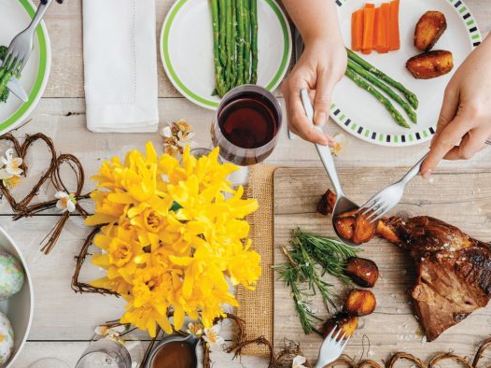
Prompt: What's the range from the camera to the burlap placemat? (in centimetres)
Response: About 105 cm.

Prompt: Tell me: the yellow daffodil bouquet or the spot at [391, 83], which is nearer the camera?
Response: The yellow daffodil bouquet.

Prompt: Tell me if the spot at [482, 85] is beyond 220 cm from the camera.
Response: Nope.

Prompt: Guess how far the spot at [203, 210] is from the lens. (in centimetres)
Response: About 71 cm.

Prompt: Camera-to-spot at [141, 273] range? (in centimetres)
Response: About 73 cm.

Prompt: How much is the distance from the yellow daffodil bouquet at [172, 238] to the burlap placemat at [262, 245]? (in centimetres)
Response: About 37 cm.

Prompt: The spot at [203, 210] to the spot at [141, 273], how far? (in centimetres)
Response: About 9 cm.

